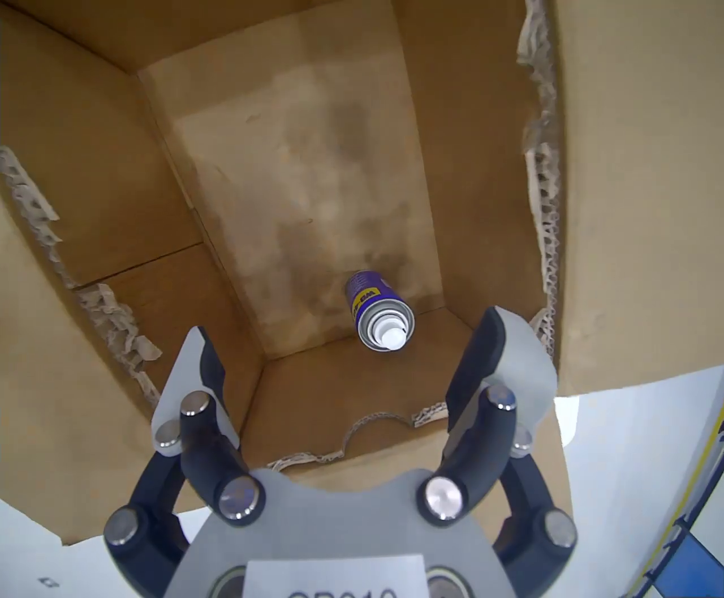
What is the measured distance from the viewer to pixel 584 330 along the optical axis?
0.150 meters

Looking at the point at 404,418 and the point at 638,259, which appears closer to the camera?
the point at 638,259

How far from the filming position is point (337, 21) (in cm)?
21.0

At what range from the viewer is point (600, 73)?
0.100 metres

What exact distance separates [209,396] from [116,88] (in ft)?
0.839

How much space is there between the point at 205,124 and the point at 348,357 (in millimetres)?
243

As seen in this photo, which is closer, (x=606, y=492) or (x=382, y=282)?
(x=382, y=282)

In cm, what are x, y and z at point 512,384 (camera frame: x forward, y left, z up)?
(7.9, -4.6, -2.6)

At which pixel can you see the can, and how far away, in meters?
(380, 314), 0.192 meters

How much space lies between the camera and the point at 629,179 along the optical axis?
0.115 m

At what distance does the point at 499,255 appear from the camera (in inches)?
6.93

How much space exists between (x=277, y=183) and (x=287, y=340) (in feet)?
0.529

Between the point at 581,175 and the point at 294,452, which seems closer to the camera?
the point at 581,175

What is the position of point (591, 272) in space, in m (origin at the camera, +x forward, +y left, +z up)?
(0.136, -0.121, 0.011)

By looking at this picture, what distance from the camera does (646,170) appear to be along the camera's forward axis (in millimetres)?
112

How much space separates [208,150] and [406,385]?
0.258 m

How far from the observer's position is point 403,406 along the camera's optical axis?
192 millimetres

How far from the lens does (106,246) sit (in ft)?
0.499
